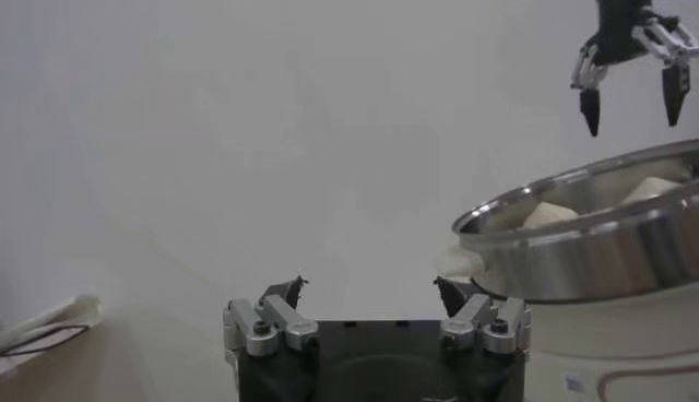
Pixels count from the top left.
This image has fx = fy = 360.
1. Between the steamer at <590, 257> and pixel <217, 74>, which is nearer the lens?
The steamer at <590, 257>.
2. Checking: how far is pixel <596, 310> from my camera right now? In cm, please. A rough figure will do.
31 cm.
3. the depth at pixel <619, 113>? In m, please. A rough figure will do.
0.75 m.
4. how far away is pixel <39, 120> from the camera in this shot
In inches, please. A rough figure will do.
24 in.
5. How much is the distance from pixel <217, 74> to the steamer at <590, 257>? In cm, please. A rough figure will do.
64 cm.
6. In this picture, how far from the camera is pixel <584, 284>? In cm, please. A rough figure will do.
31 cm.
